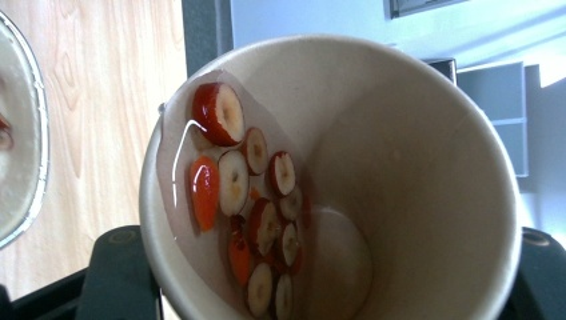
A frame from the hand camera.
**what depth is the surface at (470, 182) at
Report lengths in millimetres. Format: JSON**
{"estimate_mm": 69}

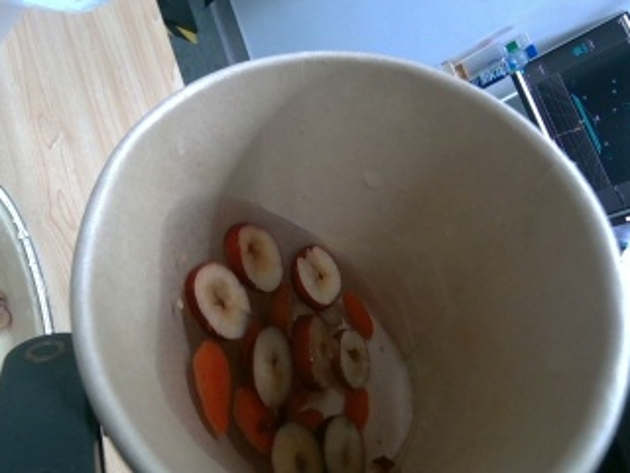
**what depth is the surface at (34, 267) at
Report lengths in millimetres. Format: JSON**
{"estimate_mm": 179}

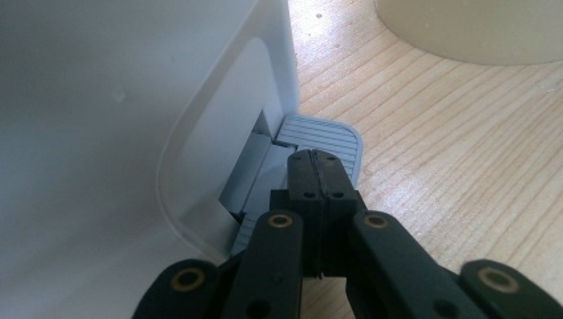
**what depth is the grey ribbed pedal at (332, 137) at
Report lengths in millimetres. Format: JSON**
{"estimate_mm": 120}

